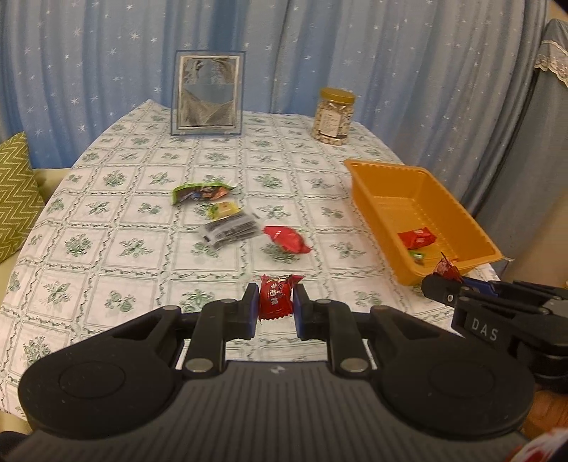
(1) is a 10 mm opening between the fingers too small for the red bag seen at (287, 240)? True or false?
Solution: true
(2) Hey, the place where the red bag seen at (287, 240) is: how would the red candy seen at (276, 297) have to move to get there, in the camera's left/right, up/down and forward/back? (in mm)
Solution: right 13 mm, up 21 mm, forward 184 mm
